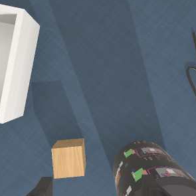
measured fingertip distance to the can = 2in
the cube lateral side vs the fingertips = Left
the cube offset from the fingertips along pointing direction = 3in
